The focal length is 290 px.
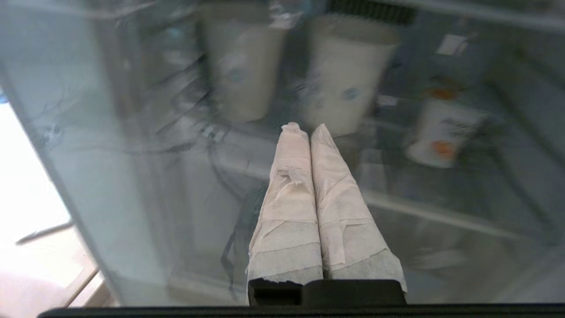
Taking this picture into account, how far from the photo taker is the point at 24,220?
373 millimetres

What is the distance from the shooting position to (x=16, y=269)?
0.329 meters

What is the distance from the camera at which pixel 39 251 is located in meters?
0.346

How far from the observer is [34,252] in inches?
13.59
